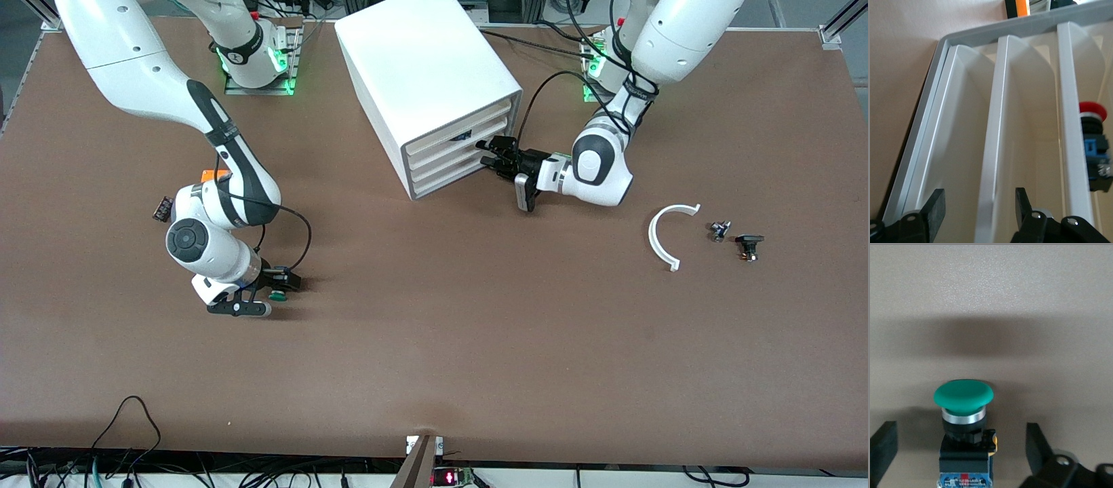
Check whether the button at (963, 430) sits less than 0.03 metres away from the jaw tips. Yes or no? Yes.
